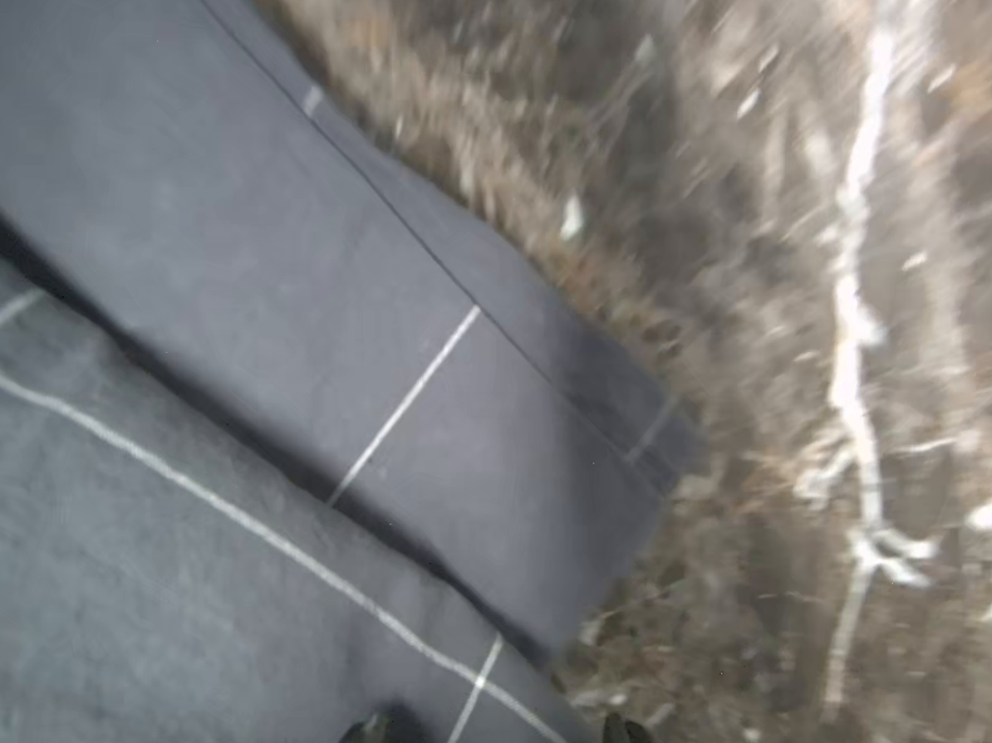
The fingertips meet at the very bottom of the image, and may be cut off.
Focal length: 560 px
Along the direction of approach, how far does the fabric @ (68, 50) lie ahead of the tips (millimeters)?
Answer: Around 43 mm forward.
vertical distance from gripper axis to the fabric @ (68, 50) (tool frame) (millimeters)?
Answer: The fabric @ (68, 50) is 98 mm up.
left or right of the jaws: the fabric @ (68, 50)
Answer: Left!
